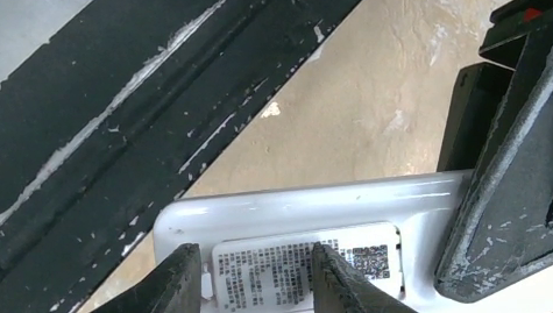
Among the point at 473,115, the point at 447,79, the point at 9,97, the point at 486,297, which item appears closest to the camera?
the point at 486,297

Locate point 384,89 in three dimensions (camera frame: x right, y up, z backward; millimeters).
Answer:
(69, 43, -324)

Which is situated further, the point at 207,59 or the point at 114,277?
the point at 207,59

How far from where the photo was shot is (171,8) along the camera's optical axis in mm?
288

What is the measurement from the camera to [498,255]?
14.3 cm

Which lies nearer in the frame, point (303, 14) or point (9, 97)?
point (9, 97)

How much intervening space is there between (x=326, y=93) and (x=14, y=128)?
177mm

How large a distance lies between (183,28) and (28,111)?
95mm

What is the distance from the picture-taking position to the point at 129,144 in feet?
0.915

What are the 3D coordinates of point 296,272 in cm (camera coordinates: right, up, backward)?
(0.6, -3.4, -14.5)

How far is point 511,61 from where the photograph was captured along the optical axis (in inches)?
6.61

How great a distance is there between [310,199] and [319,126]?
0.165m

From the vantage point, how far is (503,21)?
0.170m

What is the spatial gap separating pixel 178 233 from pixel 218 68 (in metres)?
0.166

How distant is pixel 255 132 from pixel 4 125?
135 mm

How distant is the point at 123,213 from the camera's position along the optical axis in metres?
0.277

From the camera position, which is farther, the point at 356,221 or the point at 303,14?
the point at 303,14

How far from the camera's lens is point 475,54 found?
34.4 centimetres

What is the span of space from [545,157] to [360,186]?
0.051m

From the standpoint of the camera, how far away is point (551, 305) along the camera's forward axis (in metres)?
0.158

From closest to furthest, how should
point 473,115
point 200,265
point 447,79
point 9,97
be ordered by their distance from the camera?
point 200,265 → point 473,115 → point 9,97 → point 447,79

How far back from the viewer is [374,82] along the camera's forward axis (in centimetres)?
32.2

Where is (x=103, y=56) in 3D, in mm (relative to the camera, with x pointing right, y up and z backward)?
(-95, 55, -275)
